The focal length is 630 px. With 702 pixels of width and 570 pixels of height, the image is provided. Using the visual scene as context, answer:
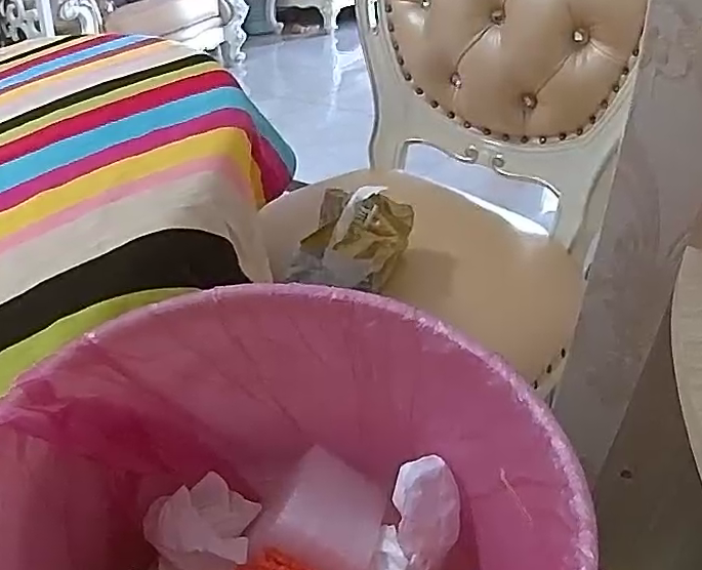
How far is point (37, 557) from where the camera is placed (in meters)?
0.225

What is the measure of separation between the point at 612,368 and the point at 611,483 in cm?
9.4

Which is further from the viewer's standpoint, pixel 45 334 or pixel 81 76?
pixel 81 76

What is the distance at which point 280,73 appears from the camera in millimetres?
3326

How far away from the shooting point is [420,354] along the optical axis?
27.4 centimetres

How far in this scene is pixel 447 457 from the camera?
0.287m

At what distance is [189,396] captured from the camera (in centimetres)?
29.7

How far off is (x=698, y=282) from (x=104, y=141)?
452 millimetres

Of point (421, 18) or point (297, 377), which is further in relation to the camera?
point (421, 18)

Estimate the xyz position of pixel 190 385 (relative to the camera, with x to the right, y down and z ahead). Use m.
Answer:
(-0.078, 0.046, 0.295)

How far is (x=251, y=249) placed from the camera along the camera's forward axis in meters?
0.454

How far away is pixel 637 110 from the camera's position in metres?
0.313

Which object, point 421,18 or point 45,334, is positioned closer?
point 45,334

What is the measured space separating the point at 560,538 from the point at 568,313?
64.7 centimetres

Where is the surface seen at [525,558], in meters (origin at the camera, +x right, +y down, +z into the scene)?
(0.070, 0.108, 0.230)

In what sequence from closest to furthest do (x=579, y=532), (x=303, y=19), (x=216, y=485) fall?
(x=579, y=532)
(x=216, y=485)
(x=303, y=19)

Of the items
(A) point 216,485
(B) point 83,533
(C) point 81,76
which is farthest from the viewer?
(C) point 81,76

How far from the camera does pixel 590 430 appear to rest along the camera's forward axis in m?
0.421

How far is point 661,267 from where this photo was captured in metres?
0.336

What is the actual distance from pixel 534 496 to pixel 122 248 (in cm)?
26.2

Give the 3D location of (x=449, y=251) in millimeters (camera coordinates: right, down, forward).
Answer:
(122, -43, 787)

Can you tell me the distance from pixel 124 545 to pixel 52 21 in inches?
106.59

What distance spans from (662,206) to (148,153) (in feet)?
1.182
